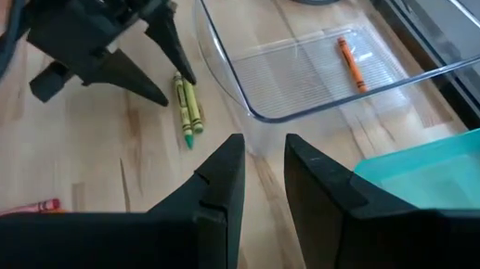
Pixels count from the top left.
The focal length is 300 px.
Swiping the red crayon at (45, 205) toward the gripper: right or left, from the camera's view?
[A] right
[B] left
[A]
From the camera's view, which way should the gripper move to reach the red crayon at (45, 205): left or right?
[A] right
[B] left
[B]
